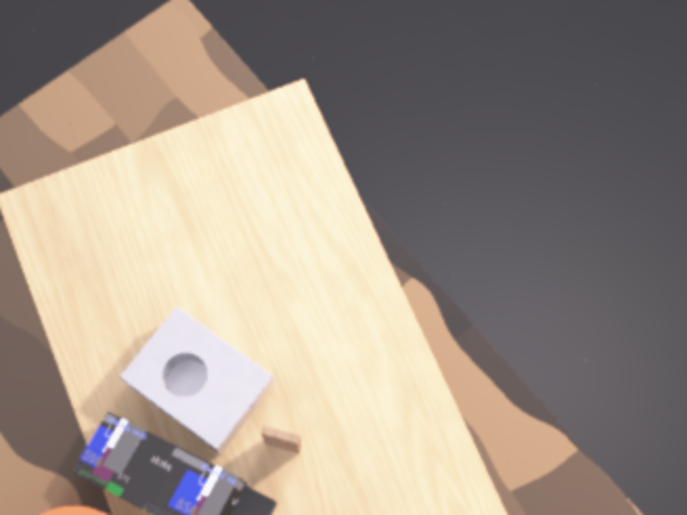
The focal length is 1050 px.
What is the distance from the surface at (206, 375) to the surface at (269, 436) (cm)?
9.2 cm
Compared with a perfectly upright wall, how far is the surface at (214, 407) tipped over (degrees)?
90 deg
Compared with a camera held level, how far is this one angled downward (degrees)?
72 deg
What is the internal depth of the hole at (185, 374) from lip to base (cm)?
2.7 cm
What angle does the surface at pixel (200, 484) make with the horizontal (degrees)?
15 deg
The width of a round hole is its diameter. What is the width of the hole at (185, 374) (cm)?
3.5 cm
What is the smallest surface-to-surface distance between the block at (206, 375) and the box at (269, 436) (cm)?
2.0 cm
